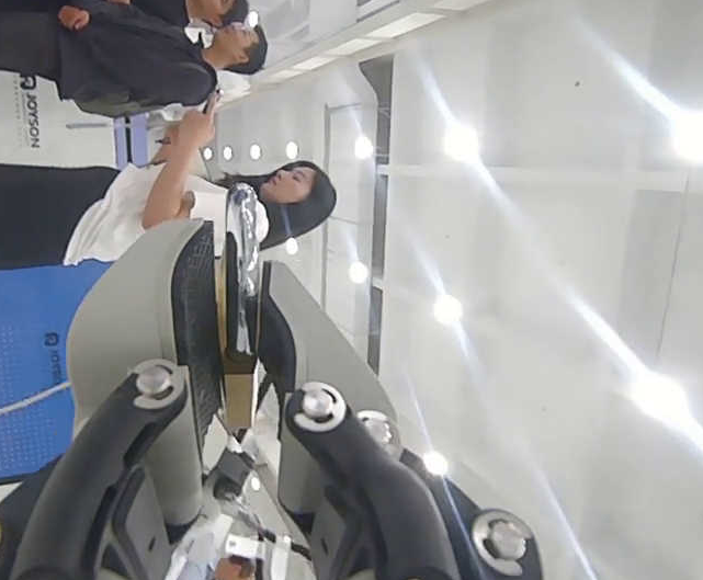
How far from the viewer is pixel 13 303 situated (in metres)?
2.738

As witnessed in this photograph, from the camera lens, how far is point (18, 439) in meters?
2.951

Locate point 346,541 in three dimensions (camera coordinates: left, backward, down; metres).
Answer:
(0.001, -0.082, 0.038)

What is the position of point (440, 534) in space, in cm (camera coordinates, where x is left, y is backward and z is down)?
(-1.2, -7.5, 3.3)

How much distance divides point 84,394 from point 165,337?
0.018 m

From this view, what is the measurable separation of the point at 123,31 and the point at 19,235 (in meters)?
0.909

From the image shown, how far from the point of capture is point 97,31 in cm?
165.3

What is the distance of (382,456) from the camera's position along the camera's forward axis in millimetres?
84

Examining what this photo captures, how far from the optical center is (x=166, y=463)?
0.282 ft

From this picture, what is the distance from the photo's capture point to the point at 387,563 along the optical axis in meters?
0.071

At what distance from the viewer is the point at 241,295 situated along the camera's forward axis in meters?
0.112

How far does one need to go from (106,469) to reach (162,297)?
33 millimetres

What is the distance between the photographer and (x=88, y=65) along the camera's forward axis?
5.492ft

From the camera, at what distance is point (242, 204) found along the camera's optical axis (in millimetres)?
111

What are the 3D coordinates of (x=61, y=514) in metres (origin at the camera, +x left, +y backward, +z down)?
(0.040, -0.067, 0.032)

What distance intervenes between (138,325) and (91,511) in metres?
0.034

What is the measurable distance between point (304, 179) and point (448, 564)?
5.088 feet
